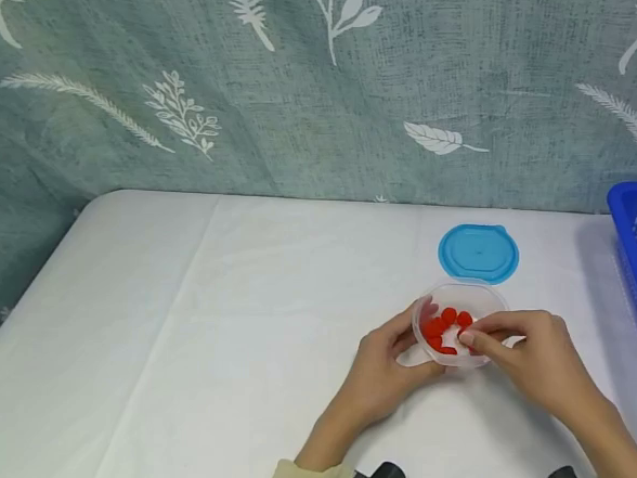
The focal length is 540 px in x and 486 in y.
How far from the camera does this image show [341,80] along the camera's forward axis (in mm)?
556

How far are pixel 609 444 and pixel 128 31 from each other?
1.984ft

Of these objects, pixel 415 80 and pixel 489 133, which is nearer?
pixel 415 80

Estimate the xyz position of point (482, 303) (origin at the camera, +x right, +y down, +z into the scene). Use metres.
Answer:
(0.189, 0.085, 0.607)

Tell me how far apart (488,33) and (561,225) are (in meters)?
0.329

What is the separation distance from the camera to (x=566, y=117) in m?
0.551

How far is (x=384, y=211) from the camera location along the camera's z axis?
73.8 cm

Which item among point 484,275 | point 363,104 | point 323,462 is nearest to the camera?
point 323,462

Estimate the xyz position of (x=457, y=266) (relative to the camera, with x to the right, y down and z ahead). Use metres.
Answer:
(0.173, 0.040, 0.658)

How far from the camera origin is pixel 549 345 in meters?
0.441

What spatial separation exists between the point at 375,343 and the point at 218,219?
1.057ft

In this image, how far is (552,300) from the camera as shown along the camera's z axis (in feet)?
1.981

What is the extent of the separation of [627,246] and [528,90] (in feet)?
0.703

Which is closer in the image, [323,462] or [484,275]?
[323,462]

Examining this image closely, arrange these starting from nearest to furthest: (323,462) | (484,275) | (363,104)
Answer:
(323,462), (363,104), (484,275)

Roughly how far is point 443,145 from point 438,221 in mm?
147

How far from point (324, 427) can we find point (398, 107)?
354mm

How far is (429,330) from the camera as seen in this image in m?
0.582

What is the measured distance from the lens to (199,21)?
535 millimetres

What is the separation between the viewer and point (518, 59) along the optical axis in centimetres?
49.9

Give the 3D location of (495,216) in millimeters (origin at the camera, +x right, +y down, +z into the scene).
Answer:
(238, -32, 699)

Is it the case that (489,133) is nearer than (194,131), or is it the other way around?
(489,133)

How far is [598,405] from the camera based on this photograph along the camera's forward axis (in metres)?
0.420
